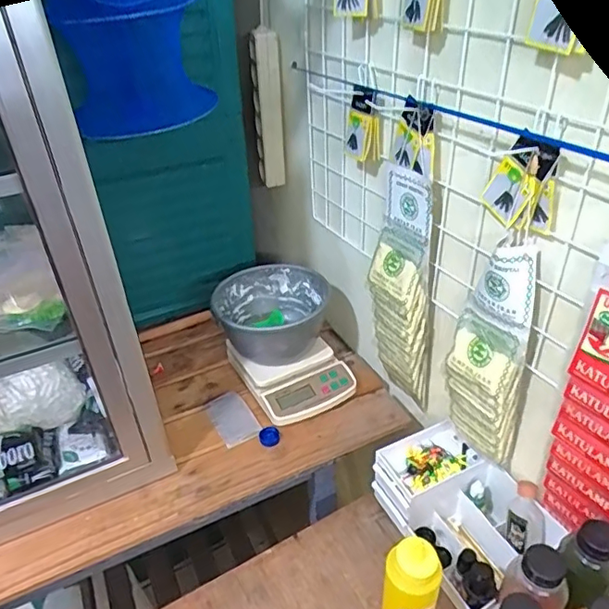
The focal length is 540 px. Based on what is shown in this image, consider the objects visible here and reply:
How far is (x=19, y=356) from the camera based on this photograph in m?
0.644

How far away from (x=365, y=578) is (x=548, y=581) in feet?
0.890

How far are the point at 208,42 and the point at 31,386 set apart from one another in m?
0.562

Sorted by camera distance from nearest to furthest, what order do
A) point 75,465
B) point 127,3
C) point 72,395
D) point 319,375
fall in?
1. point 127,3
2. point 75,465
3. point 72,395
4. point 319,375

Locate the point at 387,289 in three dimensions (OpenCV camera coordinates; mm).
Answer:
(118, -22, 770)

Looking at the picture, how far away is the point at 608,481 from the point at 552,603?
0.143 m

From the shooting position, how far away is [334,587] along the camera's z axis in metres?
0.734

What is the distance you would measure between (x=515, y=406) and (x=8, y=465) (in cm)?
65.2

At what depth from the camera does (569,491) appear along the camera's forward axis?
0.640m

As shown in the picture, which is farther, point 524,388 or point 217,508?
point 217,508

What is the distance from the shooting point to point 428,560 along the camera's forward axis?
56.5cm

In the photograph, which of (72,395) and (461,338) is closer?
(461,338)

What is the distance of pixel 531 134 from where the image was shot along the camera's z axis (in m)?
0.533

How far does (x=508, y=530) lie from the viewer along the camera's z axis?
727mm

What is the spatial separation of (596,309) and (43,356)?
24.14 inches

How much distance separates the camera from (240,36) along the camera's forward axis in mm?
861

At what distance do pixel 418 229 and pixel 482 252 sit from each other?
91mm

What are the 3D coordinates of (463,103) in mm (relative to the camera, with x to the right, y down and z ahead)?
(179, -227, 611)

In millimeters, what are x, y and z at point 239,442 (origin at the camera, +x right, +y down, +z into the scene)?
(-101, 215, 842)

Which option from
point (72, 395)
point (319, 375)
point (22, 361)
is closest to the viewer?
point (22, 361)

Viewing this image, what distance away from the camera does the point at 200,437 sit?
852mm

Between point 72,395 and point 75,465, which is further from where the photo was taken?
point 72,395

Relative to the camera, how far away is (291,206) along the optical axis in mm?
1093
